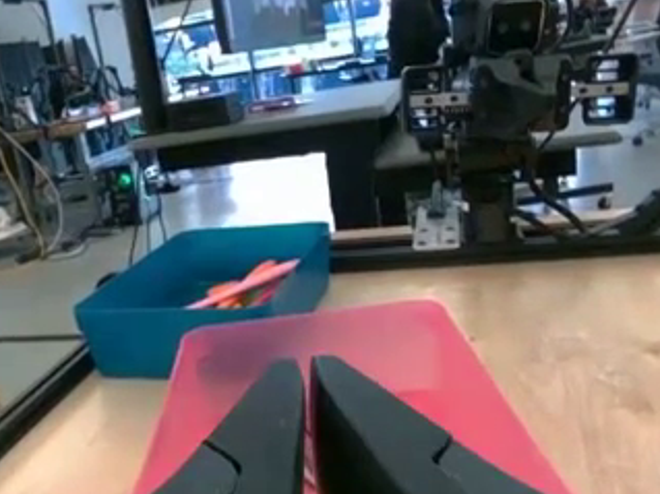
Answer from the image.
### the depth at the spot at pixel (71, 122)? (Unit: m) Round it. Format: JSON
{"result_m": 4.62}

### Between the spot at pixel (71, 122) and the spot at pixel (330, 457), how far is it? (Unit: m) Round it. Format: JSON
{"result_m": 4.98}

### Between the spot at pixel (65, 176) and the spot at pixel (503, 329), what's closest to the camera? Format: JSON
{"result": "spot at pixel (503, 329)"}

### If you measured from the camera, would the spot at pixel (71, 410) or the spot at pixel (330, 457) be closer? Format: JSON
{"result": "spot at pixel (330, 457)"}

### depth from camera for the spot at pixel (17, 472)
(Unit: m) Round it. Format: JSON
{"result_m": 0.44}

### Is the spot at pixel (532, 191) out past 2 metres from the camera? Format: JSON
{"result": false}

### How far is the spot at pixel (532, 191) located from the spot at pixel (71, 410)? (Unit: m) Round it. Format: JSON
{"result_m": 0.52}

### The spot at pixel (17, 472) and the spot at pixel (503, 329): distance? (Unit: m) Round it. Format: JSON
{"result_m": 0.41}

